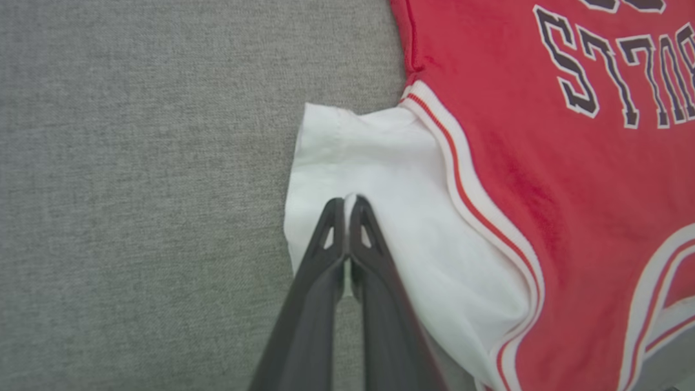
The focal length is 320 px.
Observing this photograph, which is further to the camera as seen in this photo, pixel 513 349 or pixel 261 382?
pixel 513 349

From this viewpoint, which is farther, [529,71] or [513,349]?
[529,71]

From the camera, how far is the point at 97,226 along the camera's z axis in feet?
0.373

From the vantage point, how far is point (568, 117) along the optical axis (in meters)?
0.168

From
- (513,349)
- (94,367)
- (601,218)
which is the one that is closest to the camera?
(94,367)

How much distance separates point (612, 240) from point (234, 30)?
0.701ft

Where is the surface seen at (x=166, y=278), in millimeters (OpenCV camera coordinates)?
(-69, 32, 117)

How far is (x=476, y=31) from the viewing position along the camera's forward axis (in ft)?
0.533

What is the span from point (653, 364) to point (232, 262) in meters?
0.232

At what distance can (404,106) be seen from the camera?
0.130m

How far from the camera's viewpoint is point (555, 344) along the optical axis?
14.7 cm

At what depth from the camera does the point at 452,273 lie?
12.8cm

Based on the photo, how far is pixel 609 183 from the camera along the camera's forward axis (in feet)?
0.548

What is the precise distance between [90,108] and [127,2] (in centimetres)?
5.2

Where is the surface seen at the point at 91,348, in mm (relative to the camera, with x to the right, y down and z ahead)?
(-93, 56, 109)

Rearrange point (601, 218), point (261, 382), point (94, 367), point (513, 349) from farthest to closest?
point (601, 218) > point (513, 349) > point (94, 367) > point (261, 382)

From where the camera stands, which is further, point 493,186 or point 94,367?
point 493,186

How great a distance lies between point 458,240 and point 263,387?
100 mm

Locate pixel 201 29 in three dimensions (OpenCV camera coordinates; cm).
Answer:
(-6.5, -7.4, 13.4)

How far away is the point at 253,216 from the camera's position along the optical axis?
0.128 metres

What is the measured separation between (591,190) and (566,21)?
0.104m

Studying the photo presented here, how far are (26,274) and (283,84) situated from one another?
4.81 inches

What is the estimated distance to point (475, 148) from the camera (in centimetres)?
14.0
